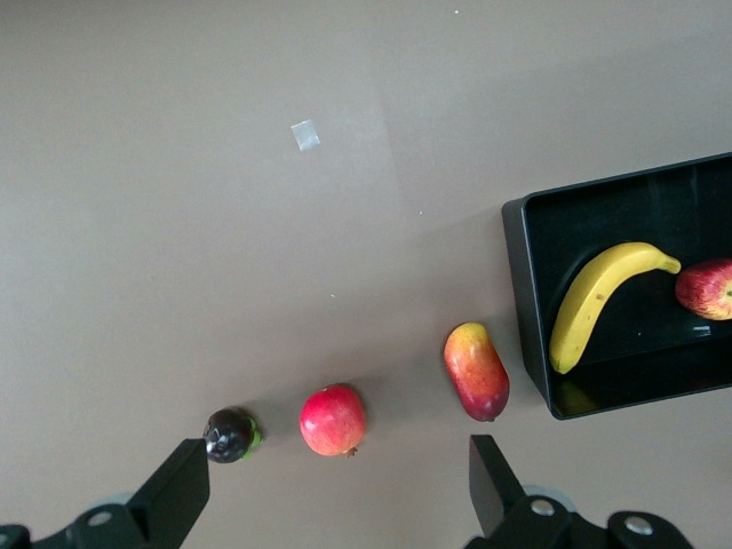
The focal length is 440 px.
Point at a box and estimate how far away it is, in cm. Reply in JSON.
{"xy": [652, 351], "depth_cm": 56.0}
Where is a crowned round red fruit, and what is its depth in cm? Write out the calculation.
Location: (332, 416)
Edge pixels: (332, 386), (332, 455)
Apparent span = 455 - 386 = 69 px
True span ≈ 7.8 cm
Depth = focal length × true span / apparent span = 440 × 7.8 / 69 = 49.7 cm
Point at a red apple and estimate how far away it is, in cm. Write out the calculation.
Location: (702, 283)
Edge pixels: (703, 262), (703, 317)
Apparent span = 317 - 262 = 55 px
True span ≈ 6.3 cm
Depth = focal length × true span / apparent span = 440 × 6.3 / 55 = 50.4 cm
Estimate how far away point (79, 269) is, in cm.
53.4
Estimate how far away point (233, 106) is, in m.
0.503
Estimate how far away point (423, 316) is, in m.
0.548
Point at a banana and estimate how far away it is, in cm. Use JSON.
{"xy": [626, 260], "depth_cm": 50.1}
